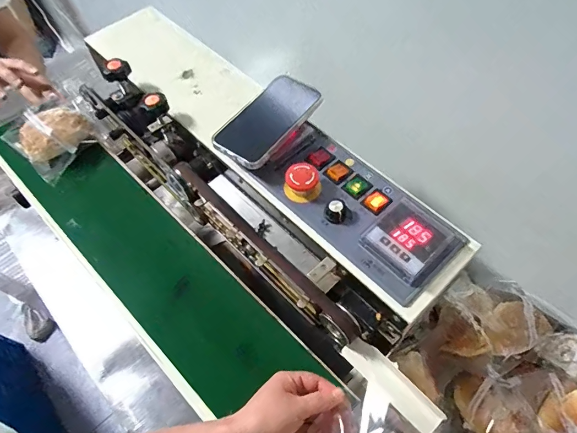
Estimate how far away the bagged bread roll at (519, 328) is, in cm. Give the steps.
Edges: (492, 350), (542, 312)
Physical size: about 9.3 cm
Apparent size = sqrt((542 - 492)^2 + (350 - 312)^2) = 63 px
Focal length: about 390 px
Depth = focal length * physical size / apparent size = 390 * 9.3 / 63 = 57.6 cm
